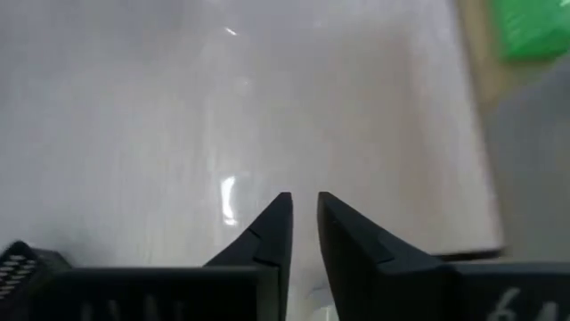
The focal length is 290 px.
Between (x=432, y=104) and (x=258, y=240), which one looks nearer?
(x=258, y=240)

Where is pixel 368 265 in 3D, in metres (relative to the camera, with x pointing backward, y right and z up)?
(-0.063, 0.018, -0.023)

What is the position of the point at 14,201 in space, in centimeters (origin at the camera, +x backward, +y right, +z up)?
(-33.6, -31.6, -4.7)

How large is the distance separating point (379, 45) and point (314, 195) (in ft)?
0.704

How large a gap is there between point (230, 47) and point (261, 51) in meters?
0.041

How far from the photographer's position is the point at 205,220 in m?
0.339

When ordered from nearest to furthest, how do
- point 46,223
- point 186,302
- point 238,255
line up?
point 186,302, point 238,255, point 46,223

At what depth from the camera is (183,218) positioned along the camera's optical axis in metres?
0.338

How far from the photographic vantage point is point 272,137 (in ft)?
1.170

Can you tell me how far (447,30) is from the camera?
1.265 feet

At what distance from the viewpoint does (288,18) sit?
38.3 centimetres

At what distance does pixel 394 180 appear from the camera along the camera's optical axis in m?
0.352

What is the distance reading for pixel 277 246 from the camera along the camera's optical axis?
66 millimetres

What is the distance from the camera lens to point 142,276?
3.4 centimetres

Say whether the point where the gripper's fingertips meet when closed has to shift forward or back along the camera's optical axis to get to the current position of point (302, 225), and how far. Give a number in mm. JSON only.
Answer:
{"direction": "forward", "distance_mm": 231}

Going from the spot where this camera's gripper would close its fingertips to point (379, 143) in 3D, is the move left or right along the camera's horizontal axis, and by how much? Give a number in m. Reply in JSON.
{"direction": "right", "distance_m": 0.107}

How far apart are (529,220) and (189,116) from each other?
1.422 feet

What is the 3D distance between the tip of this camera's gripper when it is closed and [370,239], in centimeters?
4.0

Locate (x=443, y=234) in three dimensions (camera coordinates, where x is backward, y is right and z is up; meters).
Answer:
(-0.342, 0.189, -0.088)

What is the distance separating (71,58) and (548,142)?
60.0cm

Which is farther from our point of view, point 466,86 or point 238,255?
point 466,86

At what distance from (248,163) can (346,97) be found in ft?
0.484

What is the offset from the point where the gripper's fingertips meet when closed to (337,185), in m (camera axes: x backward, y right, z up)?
(-0.240, 0.053, -0.012)

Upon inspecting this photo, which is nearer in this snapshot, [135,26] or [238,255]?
[238,255]

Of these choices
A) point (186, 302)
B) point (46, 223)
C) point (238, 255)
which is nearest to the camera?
point (186, 302)

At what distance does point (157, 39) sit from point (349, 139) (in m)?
0.279

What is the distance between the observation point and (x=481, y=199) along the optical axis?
1.149 ft
